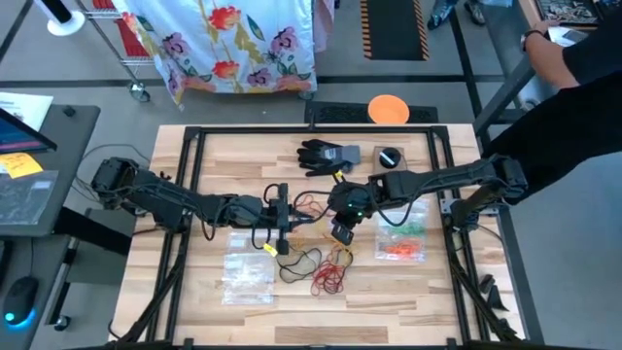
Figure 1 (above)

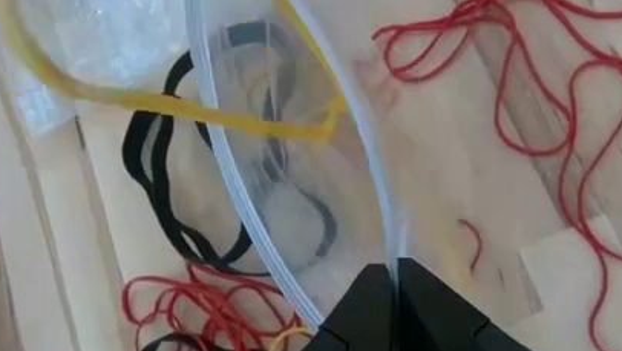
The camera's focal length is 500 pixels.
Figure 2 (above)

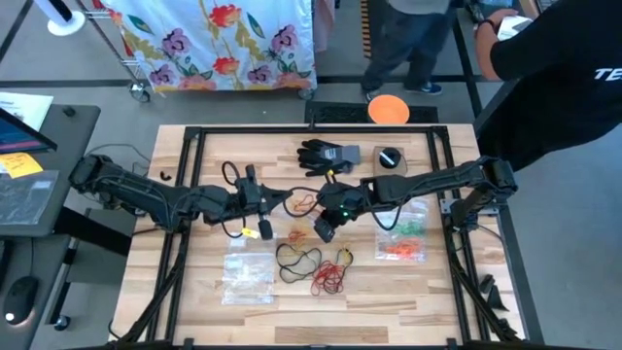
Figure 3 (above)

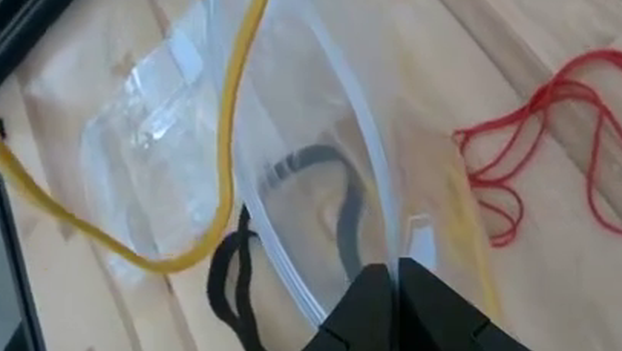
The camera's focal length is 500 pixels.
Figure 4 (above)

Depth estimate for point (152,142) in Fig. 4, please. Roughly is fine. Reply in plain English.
Somewhere near 383 mm.

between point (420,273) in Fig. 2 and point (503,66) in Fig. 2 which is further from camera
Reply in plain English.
Farther: point (503,66) in Fig. 2

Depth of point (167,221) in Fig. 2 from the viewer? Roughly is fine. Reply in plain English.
It's 293 mm away.

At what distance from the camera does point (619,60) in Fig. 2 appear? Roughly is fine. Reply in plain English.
It's roughly 235 mm from the lens.

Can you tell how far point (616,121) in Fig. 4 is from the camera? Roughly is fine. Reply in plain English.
Around 224 mm.

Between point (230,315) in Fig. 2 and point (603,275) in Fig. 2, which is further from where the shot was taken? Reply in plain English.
point (230,315) in Fig. 2

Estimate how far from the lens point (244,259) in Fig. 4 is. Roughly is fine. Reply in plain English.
The camera is 310 mm from point (244,259) in Fig. 4.

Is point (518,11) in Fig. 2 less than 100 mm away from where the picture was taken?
no

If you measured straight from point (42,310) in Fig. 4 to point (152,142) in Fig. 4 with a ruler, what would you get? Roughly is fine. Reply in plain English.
Close to 172 mm.

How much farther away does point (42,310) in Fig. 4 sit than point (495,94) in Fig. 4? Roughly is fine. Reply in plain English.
156 mm, approximately.

